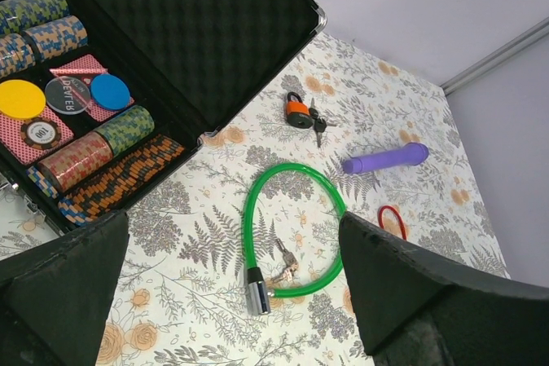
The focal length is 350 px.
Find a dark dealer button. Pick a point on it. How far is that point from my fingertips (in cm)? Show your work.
Where the fingertips would meet: at (231, 218), depth ≈ 14.9 cm
Dark dealer button: at (68, 95), depth ≈ 41.5 cm
Ahead = object depth - fingertip depth = 41.5 - 14.9 = 26.6 cm
Right of the fingertips ≈ -19.7 cm
Down from the fingertips ≈ -11.2 cm
Distance = √(ahead² + right² + down²) = √(26.6² + (-19.7)² + (-11.2)²) = 34.9 cm
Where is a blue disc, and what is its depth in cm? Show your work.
Location: (111, 91)
Edge pixels: (94, 100), (125, 84)
Apparent size = √((125 - 94)² + (100 - 84)²) = 35 px
True size ≈ 4.6 cm
Distance from the camera = focal length · true size / apparent size = 350 · 4.6 / 35 = 46.0 cm
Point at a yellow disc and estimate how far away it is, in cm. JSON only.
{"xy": [19, 99], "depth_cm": 38.0}
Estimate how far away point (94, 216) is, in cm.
36.1
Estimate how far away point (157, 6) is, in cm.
44.3
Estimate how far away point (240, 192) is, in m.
0.507
